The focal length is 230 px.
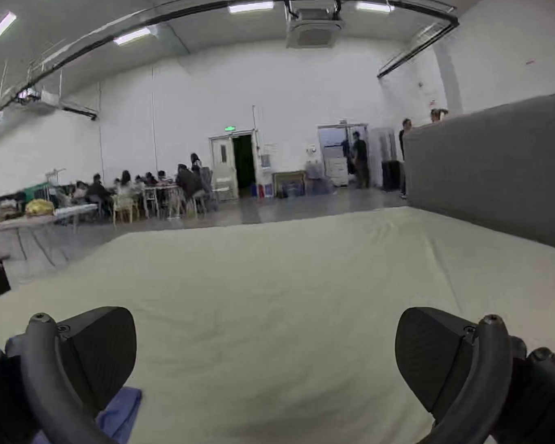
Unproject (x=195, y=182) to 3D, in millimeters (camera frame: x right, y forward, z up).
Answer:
(-1768, 4744, 831)

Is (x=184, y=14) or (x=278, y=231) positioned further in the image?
(x=184, y=14)

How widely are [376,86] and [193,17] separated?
20.479 ft

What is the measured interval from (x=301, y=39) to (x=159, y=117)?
17.951 ft

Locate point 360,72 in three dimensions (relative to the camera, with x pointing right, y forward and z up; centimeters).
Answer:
(292.4, 647.9, 499.7)

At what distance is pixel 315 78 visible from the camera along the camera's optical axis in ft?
21.355

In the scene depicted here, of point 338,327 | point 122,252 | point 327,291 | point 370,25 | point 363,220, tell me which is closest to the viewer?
point 338,327

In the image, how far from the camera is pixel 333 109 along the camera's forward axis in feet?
22.222

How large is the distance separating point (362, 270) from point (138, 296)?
67.9 centimetres

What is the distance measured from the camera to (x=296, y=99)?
6.658 meters

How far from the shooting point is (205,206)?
532.6 centimetres

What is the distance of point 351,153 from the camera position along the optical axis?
7151 mm

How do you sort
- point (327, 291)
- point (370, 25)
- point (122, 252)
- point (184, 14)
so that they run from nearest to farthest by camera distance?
point (327, 291) < point (122, 252) < point (184, 14) < point (370, 25)

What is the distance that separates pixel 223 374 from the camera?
0.334 meters

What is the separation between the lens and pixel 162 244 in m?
1.123

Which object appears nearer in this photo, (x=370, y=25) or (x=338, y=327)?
(x=338, y=327)

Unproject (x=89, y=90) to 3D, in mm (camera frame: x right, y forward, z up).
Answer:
(-7452, 6038, 5029)

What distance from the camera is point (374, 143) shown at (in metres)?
6.572

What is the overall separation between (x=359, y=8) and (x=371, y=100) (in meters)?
3.130

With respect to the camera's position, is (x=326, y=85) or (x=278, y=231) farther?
(x=326, y=85)

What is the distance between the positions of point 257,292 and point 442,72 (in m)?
8.853

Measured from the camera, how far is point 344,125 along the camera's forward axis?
22.598 feet

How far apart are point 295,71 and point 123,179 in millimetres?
6070
